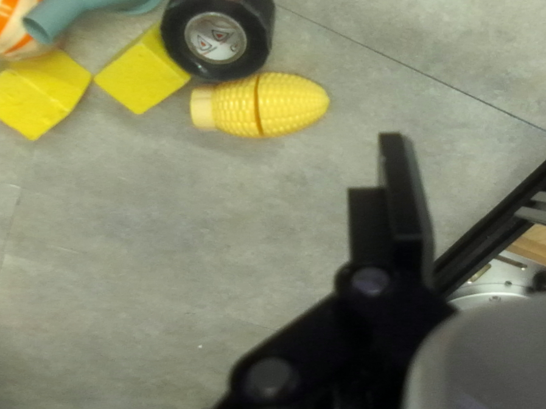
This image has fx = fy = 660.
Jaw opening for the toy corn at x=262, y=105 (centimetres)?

3.5

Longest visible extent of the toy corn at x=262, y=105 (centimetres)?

7.9

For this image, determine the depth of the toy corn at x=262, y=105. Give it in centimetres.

36.2

